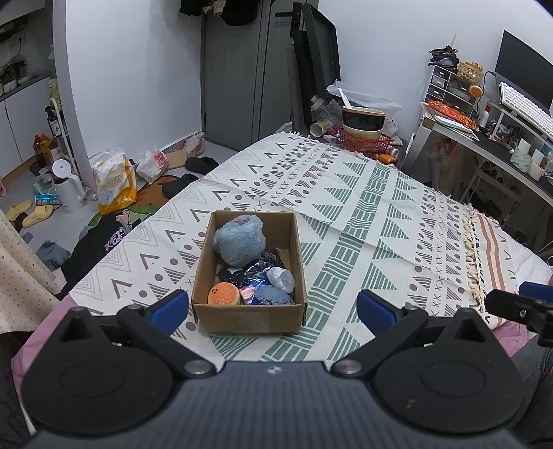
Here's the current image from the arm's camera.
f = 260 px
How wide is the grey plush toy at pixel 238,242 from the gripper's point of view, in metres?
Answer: 0.089 m
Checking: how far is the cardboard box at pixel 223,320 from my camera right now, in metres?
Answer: 0.344 m
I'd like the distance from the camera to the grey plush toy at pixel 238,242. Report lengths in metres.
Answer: 0.417 m
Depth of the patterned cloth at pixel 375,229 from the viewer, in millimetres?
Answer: 574 mm
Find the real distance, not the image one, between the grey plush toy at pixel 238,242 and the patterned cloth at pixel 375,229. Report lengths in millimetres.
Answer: 336 mm
